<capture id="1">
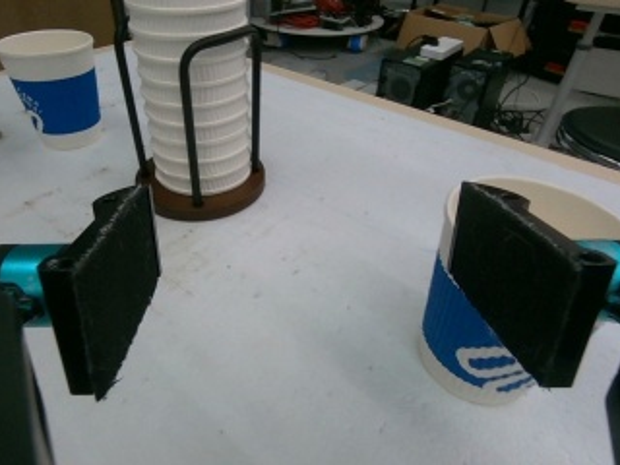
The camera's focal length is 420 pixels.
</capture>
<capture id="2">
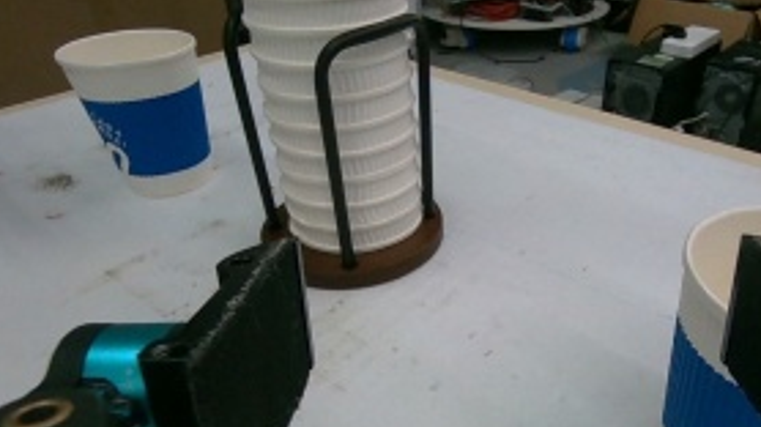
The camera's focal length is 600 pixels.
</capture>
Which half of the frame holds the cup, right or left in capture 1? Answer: left
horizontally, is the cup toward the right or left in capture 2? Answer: left
